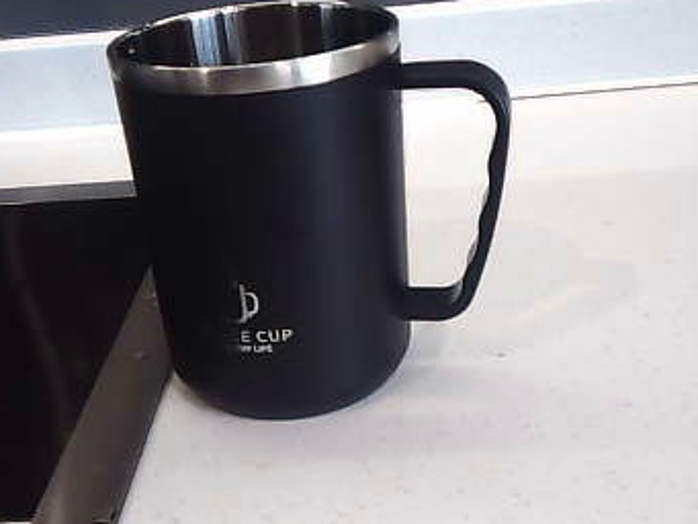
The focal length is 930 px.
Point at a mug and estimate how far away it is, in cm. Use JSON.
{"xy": [256, 107], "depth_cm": 23.9}
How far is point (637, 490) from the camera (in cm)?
25.4
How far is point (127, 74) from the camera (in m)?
0.248
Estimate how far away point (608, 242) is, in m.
0.389
